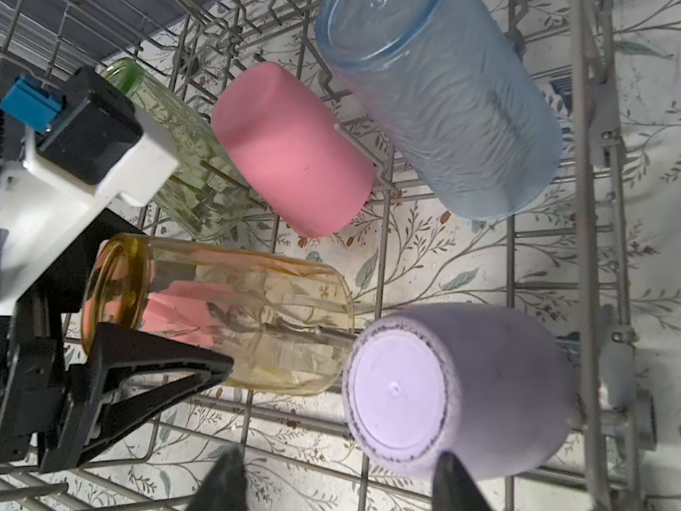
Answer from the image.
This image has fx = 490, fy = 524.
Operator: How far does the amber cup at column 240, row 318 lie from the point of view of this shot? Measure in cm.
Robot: around 26.6 centimeters
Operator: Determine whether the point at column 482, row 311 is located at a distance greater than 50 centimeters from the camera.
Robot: no
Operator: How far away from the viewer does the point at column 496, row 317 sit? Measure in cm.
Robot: around 21.8 centimeters
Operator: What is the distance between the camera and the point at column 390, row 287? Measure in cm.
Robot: around 37.4 centimeters
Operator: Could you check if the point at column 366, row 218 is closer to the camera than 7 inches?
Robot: no
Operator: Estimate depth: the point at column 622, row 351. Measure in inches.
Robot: around 8.1 inches
